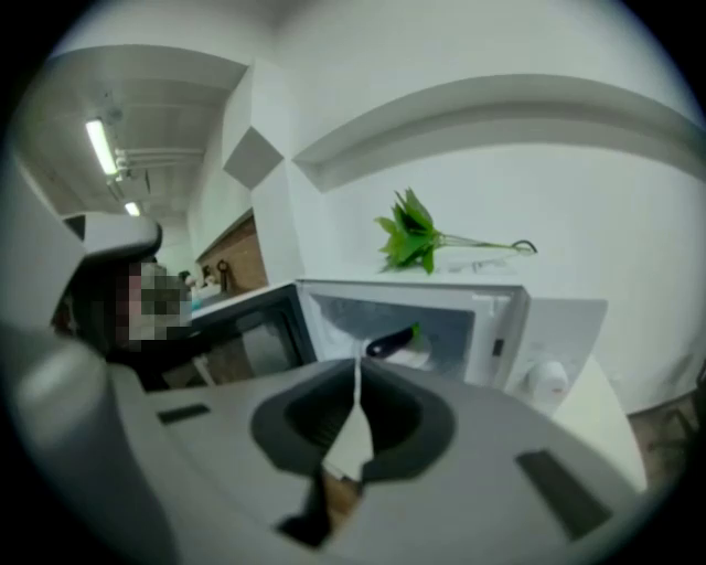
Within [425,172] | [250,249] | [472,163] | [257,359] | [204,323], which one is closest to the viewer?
[204,323]

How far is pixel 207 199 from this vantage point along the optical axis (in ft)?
5.262

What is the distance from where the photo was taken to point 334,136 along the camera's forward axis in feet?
1.644

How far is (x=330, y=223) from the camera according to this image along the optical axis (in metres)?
0.784

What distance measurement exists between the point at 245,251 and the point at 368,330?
166.4cm

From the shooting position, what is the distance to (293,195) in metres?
0.638

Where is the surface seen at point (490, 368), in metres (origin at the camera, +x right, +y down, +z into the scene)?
(0.155, 0.103, 0.148)

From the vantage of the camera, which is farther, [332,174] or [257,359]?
[332,174]

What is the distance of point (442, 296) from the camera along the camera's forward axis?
163mm

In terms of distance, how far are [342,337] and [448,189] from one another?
1.831 ft

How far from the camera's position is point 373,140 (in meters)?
0.545

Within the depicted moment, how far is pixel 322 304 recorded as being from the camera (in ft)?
1.144

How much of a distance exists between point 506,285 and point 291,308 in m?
0.317

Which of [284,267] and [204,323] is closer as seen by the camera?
[204,323]

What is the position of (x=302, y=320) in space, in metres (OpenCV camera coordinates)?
(-0.105, 0.083, 0.317)

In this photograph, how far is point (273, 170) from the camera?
2.137 feet

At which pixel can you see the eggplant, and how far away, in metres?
[388,343], 0.316 metres

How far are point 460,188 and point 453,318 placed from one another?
0.406 metres
